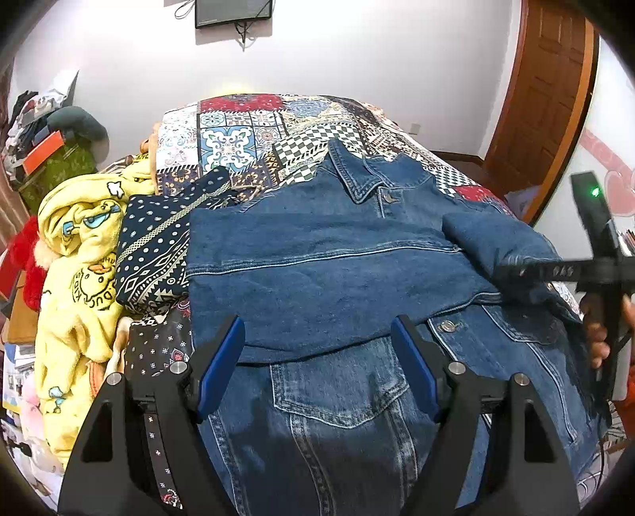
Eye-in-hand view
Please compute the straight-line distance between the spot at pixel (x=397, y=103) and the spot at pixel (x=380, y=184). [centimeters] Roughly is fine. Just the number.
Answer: 147
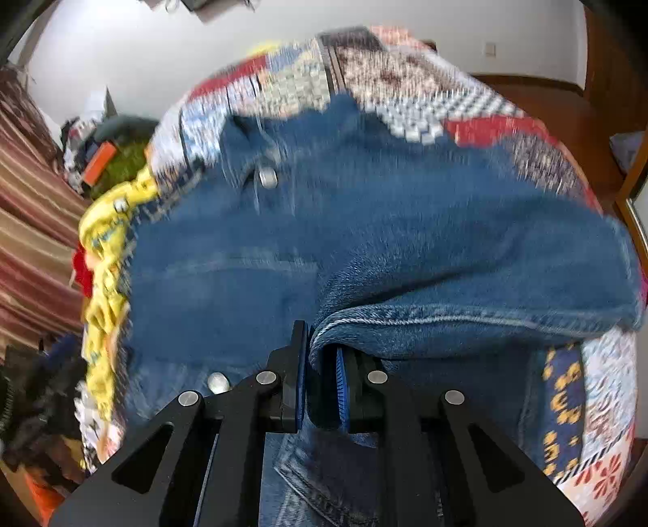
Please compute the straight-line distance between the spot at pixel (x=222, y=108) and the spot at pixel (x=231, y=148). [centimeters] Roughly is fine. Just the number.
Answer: 35
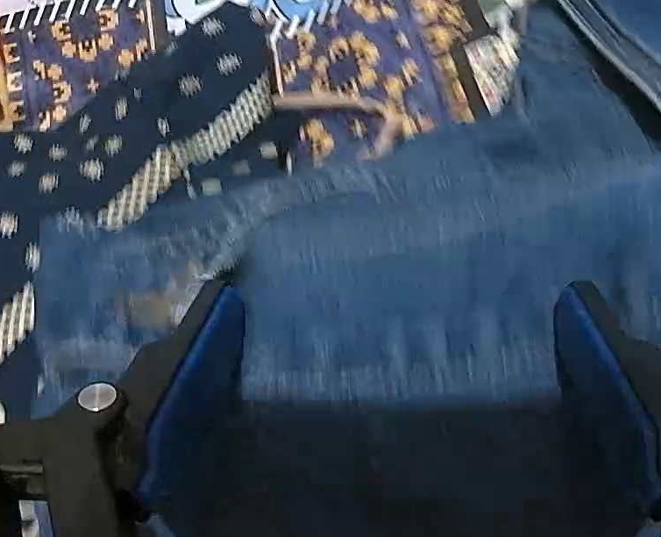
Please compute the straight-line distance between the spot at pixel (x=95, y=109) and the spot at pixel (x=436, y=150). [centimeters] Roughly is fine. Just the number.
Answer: 18
